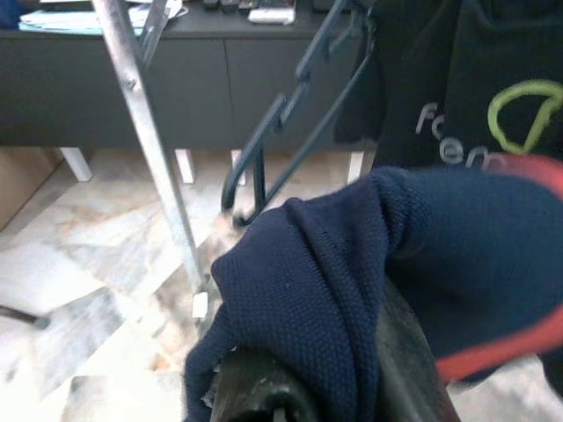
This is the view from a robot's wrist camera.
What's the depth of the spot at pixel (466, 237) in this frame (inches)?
3 inches
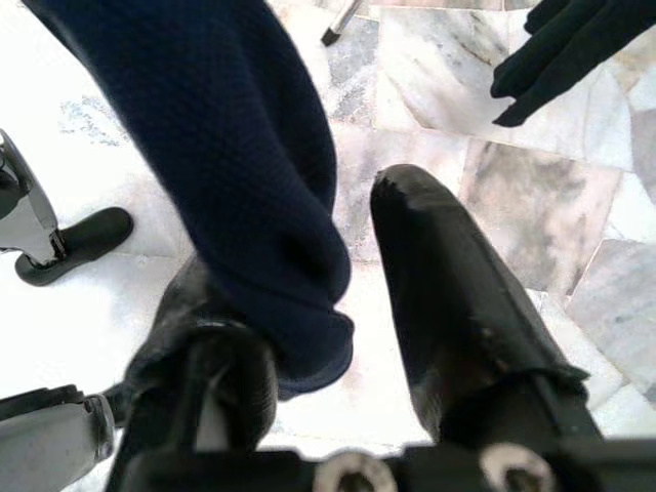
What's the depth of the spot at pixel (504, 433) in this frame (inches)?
3 inches
